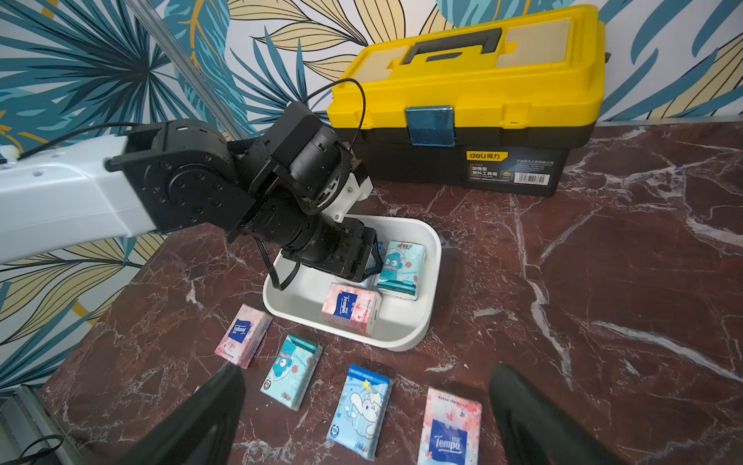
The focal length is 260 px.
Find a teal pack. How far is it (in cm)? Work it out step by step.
Pixel: (399, 268)
Edge pixels: (395, 296), (406, 242)
Apparent size = sqrt((406 - 395)**2 + (296 - 242)**2) = 55 px
True size ~ 7.6 cm
Depth = focal length * true size / apparent size = 260 * 7.6 / 55 = 35.9 cm
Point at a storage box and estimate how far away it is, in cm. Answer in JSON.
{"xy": [401, 341], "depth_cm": 27.8}
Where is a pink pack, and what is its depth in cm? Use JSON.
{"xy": [351, 309], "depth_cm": 35.6}
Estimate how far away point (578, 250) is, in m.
0.336
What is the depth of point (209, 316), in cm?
47.4
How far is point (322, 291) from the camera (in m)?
0.421
